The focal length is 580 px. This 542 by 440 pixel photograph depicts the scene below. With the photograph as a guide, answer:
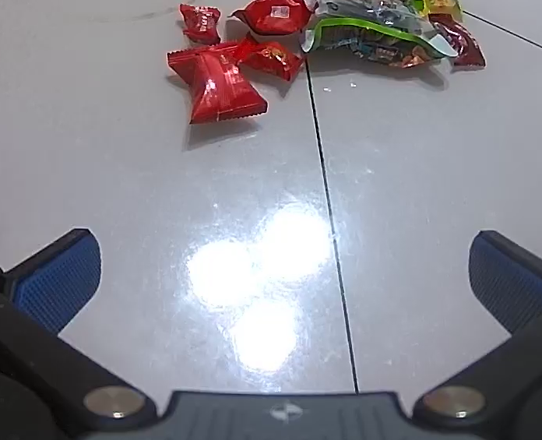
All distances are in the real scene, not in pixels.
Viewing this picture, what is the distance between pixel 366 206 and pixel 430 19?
0.585 ft

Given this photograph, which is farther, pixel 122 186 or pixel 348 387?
pixel 122 186

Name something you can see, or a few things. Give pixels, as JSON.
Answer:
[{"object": "clear green-edged bag", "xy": [369, 36]}]

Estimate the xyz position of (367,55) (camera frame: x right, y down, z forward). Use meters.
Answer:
(0.071, -0.119, 0.409)

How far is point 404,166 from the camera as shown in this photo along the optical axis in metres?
0.393

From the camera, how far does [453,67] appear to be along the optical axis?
1.434 feet

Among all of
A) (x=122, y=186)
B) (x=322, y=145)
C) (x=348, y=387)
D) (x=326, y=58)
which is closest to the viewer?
(x=348, y=387)

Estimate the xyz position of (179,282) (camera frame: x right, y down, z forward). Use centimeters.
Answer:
(-5.3, 3.8, 34.0)

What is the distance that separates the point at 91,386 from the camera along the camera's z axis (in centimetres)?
6.9

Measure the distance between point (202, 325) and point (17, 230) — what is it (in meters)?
0.127

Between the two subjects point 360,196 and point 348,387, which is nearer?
point 348,387

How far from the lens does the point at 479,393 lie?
66 millimetres

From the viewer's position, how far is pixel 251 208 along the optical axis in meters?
0.366

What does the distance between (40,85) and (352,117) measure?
8.86 inches

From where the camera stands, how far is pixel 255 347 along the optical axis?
33.0 cm

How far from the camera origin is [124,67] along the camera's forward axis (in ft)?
1.308

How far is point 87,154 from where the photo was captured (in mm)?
367
